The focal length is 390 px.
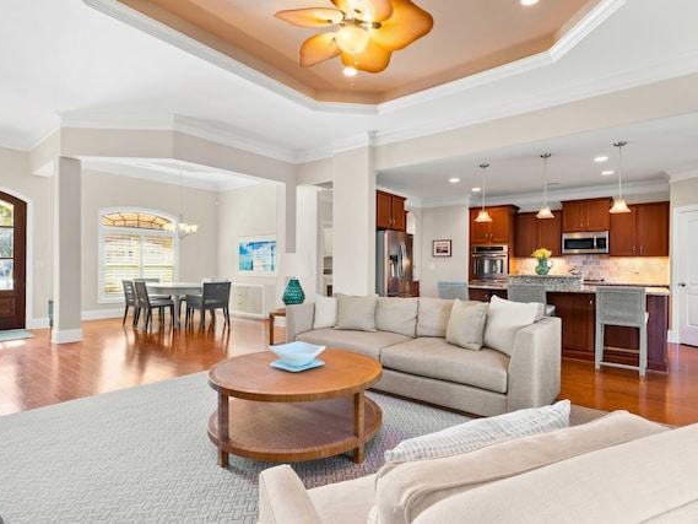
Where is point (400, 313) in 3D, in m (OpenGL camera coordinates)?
(0.52, -0.52, -3.94)

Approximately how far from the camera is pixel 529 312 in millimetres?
3055

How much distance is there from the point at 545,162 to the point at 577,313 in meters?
2.23

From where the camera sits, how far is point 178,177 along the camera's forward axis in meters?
8.63

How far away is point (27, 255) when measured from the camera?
21.3ft

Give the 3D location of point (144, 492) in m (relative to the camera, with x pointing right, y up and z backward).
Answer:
(-1.05, -1.18, -2.02)

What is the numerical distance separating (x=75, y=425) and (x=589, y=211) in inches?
324

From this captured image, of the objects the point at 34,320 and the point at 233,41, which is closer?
the point at 233,41

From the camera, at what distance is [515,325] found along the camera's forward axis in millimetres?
3051

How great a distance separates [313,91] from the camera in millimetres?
4679

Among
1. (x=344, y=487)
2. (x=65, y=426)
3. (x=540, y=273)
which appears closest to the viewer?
(x=344, y=487)

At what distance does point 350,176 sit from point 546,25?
302 centimetres

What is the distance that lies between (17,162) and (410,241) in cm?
648

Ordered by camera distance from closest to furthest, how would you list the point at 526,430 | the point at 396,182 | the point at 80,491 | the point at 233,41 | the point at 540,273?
the point at 526,430, the point at 80,491, the point at 233,41, the point at 540,273, the point at 396,182

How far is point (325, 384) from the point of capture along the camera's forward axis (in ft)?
7.54

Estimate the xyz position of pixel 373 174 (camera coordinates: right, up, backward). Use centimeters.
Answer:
(36, 125, -560)

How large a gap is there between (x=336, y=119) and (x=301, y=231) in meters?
2.68

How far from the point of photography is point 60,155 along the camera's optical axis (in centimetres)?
523

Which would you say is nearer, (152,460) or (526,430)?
(526,430)

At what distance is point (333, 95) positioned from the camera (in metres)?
4.75

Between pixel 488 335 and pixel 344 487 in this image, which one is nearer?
pixel 344 487

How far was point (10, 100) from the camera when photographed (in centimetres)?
470

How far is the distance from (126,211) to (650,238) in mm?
9960
